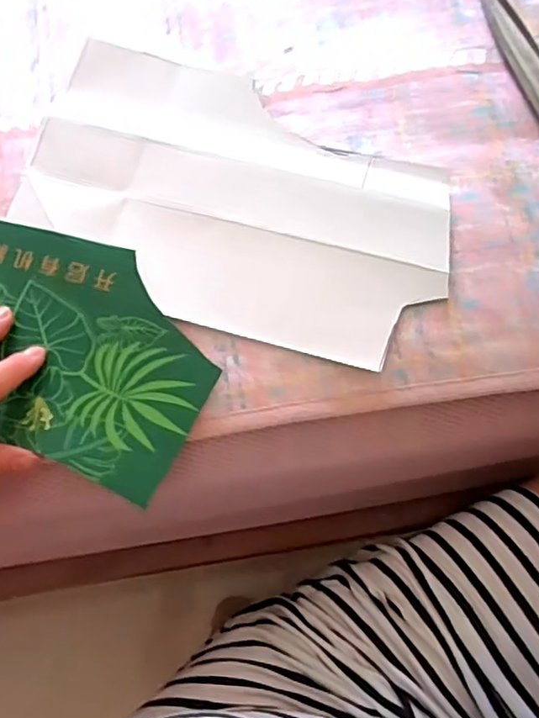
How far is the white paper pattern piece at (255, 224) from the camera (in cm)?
38.2
